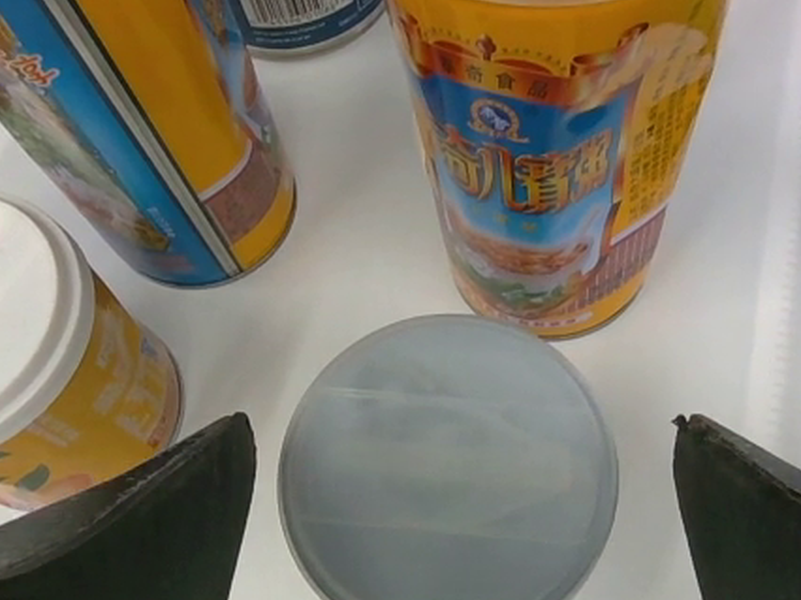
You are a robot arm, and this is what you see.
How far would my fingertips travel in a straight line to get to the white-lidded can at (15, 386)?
about 9.6 centimeters
